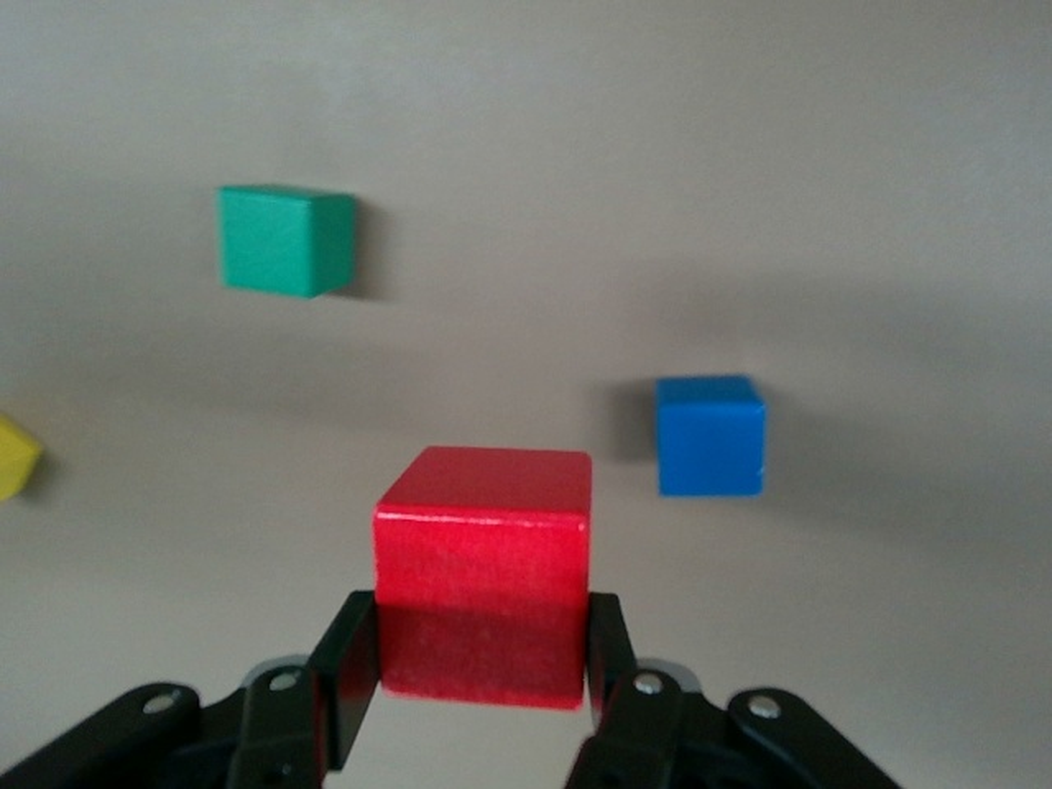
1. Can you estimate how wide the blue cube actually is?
About 5.2 centimeters
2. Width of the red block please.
About 5.0 centimeters
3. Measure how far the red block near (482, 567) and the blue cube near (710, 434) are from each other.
About 19.0 centimeters
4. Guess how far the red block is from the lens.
About 14.7 centimeters
